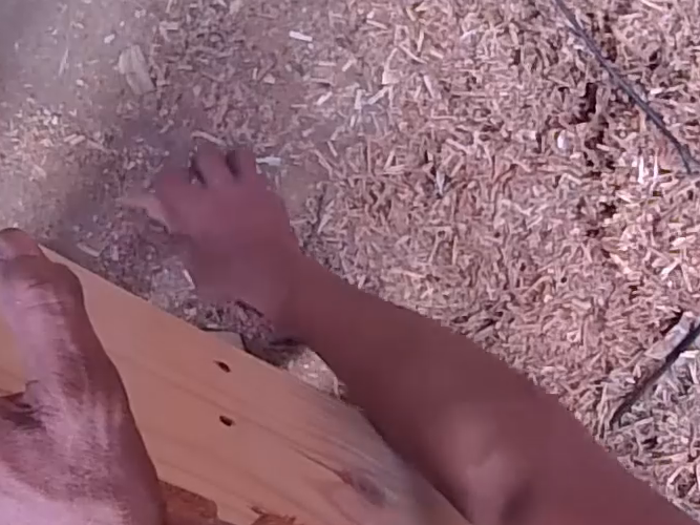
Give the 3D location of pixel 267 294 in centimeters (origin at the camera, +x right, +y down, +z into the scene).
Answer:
(-6.0, 2.3, 47.1)

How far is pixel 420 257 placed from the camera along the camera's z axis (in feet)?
2.085

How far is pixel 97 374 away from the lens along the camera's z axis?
18.3 centimetres

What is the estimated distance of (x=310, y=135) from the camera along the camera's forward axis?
1.958 feet

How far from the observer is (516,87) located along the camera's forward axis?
556mm

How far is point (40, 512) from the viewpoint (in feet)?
0.553

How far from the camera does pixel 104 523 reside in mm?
176

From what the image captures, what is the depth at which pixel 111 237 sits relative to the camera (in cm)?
60.1

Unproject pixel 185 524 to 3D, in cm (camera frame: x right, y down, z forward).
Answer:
(-6.6, 10.4, 23.7)

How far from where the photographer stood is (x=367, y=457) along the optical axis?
372mm

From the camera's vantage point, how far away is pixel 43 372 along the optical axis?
0.179m
